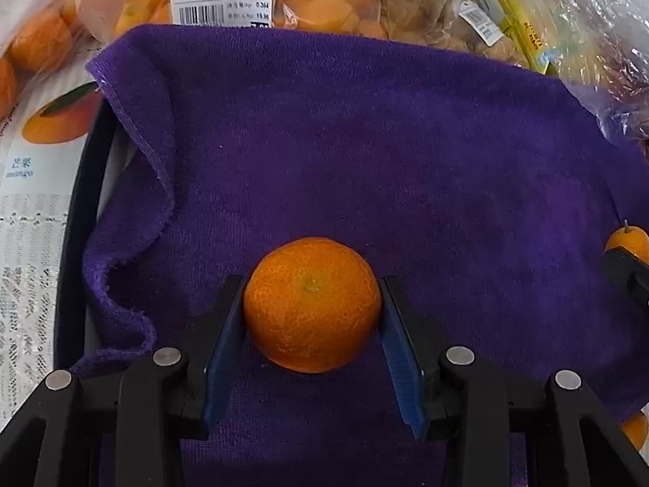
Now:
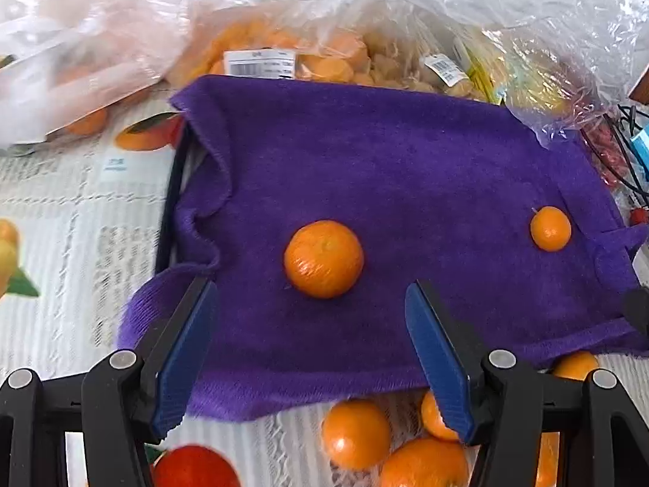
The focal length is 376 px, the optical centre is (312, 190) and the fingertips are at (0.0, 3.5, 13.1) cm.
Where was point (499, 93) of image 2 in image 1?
[544, 59]
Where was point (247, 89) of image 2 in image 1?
[202, 42]
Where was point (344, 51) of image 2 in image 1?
out of view
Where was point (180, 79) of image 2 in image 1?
[105, 31]
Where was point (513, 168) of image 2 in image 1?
[559, 158]
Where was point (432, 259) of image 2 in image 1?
[473, 301]
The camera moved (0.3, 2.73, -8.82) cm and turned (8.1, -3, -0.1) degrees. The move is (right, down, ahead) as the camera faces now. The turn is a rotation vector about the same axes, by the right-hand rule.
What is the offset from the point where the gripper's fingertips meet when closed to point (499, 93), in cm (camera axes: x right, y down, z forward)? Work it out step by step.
Match in image 1: (544, 59)
Lens distortion: too large to triangulate
Depth: about 29.7 cm
Right of the camera: about 16.6 cm
Down from the camera: about -8.6 cm
From the fingertips = (right, down, depth) - fingertips = (16.6, -8.6, 29.7) - (0.0, 3.5, 13.1) = (16.6, -12.1, 16.6) cm
Between the fingers? no
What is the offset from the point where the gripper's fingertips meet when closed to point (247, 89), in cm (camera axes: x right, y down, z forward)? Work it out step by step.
Match in image 1: (202, 42)
Lens distortion: too large to triangulate
Depth: about 26.0 cm
Right of the camera: about -4.7 cm
Down from the camera: about -7.2 cm
From the fingertips = (right, down, depth) - fingertips = (-4.7, -7.2, 26.0) - (0.0, 3.5, 13.1) = (-4.7, -10.7, 12.9) cm
Between the fingers? no
